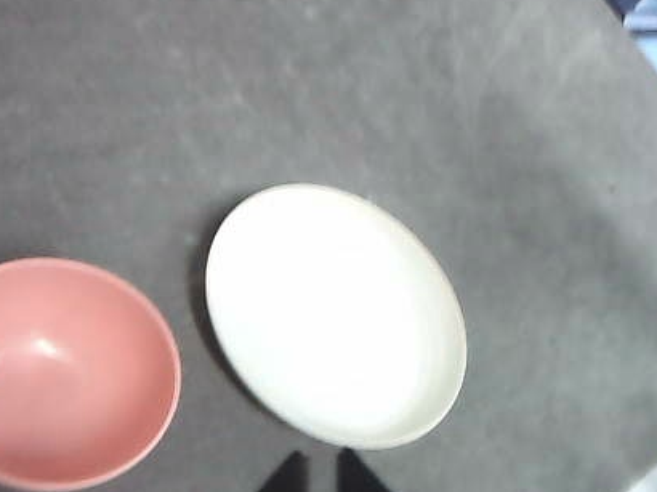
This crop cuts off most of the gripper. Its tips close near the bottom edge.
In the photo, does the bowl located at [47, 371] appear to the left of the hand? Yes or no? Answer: yes
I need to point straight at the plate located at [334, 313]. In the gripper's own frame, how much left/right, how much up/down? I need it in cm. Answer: 0.6 to the right, 12.2 down
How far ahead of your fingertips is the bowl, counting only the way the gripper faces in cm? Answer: 25.6
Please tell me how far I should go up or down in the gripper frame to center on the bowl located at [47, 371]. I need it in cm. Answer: 10.7 down
